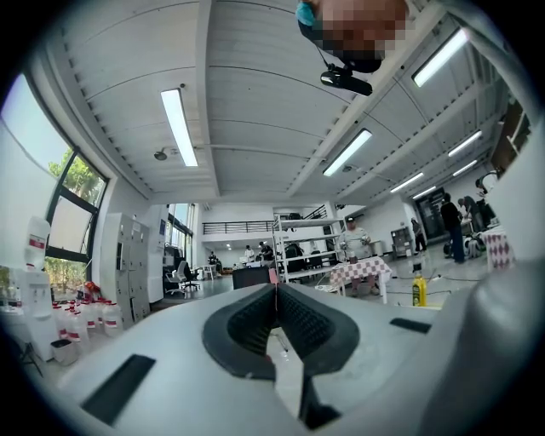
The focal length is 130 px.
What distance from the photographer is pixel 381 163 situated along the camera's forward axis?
2594 mm

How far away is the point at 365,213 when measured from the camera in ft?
18.592

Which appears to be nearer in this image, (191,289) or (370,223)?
(191,289)

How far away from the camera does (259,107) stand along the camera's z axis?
4.465 ft

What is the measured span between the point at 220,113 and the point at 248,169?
127.2 centimetres

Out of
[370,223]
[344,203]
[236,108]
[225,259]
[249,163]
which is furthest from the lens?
[225,259]

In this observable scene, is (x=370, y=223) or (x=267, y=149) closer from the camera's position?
(x=267, y=149)

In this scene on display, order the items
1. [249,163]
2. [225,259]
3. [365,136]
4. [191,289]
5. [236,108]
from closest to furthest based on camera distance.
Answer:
1. [236,108]
2. [365,136]
3. [249,163]
4. [191,289]
5. [225,259]

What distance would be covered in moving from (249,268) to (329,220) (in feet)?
8.721

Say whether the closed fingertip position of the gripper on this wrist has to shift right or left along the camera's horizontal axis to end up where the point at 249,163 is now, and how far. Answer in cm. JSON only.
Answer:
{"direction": "left", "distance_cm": 49.1}

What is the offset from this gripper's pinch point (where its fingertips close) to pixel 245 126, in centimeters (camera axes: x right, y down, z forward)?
(-42.2, -142.2, 149.6)

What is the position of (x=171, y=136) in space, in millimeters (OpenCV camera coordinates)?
(-1575, -1281, 1444)

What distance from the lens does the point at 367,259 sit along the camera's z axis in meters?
1.908

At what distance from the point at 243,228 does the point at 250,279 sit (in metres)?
4.838

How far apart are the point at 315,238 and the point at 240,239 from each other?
3.966m

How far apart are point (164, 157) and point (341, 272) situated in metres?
3.266

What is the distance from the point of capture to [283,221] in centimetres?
287.7

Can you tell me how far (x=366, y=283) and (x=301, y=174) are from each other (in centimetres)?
319.0

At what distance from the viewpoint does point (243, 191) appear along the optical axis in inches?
131.57

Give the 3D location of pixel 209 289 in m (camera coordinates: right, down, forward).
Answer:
(-2.028, 2.202, 3.451)

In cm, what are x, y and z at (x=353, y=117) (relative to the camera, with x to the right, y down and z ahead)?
(114.0, -147.0, 135.4)

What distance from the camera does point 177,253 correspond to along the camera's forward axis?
3.668 meters

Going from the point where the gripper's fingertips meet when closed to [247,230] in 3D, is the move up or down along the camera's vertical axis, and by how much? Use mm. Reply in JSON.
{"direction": "down", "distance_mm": 474}

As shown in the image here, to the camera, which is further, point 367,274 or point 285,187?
point 285,187

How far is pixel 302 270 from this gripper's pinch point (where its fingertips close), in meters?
3.658

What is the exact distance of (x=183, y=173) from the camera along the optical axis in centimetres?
227.8

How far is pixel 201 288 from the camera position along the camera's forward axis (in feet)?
11.763
